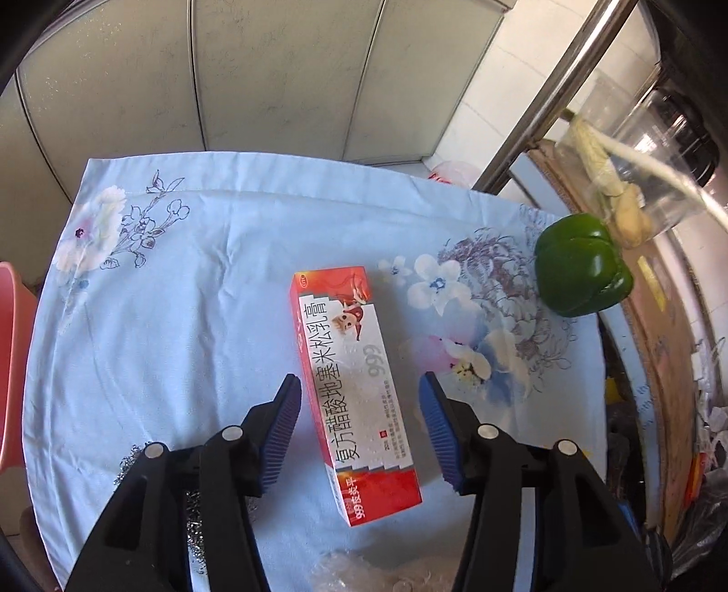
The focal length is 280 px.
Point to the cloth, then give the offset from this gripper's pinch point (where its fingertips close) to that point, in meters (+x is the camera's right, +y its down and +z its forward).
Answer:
(181, 318), offset (-0.108, -0.029, 0.014)

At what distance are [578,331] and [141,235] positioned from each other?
383 millimetres

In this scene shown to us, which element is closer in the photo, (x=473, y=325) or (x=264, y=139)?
(x=473, y=325)

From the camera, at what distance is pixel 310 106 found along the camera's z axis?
0.553 metres

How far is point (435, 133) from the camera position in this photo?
0.821 meters

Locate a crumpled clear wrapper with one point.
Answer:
(364,569)

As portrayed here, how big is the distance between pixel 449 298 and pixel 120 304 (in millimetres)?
229

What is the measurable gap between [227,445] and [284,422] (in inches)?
1.11

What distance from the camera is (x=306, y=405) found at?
14.7 centimetres

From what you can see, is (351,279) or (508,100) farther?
(508,100)

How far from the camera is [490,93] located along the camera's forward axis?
59.2 centimetres

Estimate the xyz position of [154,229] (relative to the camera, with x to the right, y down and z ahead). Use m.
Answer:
(-0.150, -0.058, 0.156)

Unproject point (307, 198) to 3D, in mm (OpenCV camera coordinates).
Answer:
(-39, -79, 187)

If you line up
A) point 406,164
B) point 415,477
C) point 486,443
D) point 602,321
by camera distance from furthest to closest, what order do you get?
point 406,164, point 602,321, point 415,477, point 486,443

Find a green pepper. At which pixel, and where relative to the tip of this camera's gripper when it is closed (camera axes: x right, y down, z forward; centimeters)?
(580, 269), offset (16.6, -6.5, 3.3)

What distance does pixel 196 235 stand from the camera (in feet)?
0.534

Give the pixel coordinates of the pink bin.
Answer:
(11, 345)

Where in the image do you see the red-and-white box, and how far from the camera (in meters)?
(352, 382), 0.132 meters

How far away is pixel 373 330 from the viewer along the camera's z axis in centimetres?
14.5

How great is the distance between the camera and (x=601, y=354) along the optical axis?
0.657ft

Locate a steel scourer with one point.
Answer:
[194,514]

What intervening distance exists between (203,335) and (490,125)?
919mm

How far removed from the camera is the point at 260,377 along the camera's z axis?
14.6cm
